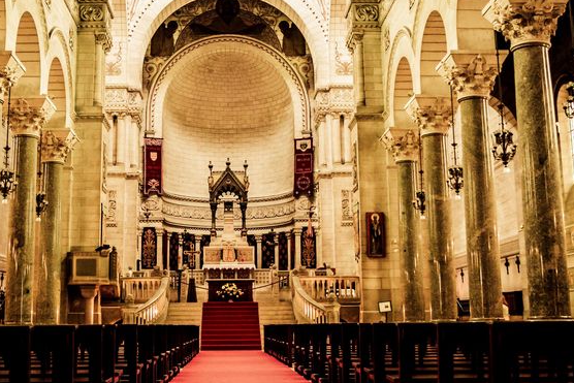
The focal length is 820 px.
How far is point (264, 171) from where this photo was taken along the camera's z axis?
43.9m

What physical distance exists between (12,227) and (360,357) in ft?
33.6

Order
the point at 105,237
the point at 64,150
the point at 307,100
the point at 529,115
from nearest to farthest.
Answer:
the point at 529,115, the point at 64,150, the point at 105,237, the point at 307,100

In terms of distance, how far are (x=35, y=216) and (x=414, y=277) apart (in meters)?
9.07

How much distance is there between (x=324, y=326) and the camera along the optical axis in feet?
42.3

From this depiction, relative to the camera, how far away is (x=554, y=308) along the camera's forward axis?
11691 mm

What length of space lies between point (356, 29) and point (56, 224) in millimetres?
9579

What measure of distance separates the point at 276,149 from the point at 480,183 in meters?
29.3

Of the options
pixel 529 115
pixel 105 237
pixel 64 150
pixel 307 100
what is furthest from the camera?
pixel 307 100

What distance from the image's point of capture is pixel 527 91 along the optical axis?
40.6 feet

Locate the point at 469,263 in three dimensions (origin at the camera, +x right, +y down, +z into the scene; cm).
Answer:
(321, 127, 1468)

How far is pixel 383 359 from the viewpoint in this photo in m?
9.03

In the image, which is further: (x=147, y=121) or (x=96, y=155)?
(x=147, y=121)

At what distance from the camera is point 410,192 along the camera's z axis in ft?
67.0

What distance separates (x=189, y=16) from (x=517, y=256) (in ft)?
68.8

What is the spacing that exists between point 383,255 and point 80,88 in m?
9.29

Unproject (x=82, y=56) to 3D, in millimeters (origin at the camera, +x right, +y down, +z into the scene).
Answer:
(-5608, -3698, 21960)

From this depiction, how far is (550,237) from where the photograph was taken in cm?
1185

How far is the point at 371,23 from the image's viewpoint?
73.5 feet

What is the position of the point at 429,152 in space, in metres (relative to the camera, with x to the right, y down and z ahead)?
(3.26, -0.90, 18.81)

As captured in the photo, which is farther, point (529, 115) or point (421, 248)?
point (421, 248)

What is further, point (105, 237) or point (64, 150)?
point (105, 237)

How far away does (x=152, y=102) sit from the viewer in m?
39.1
